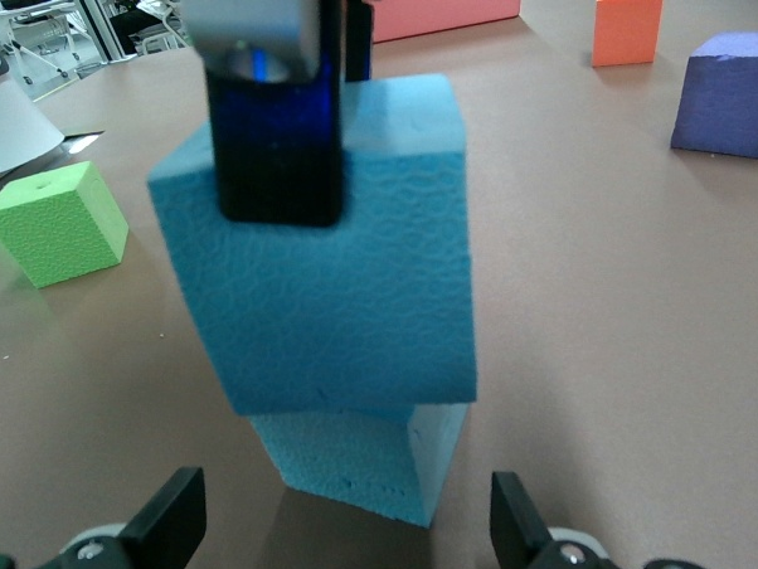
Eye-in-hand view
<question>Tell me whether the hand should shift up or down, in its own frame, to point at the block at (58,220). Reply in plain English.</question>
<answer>For pointing at the block at (58,220), the required vertical shift in gripper coordinates is up.</answer>
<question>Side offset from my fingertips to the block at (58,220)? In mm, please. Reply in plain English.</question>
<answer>To be in line with the block at (58,220), the fingertips should slide 204 millimetres left.</answer>
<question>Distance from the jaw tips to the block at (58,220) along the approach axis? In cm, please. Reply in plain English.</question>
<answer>The approach depth from the fingertips to the block at (58,220) is about 17.1 centimetres.</answer>
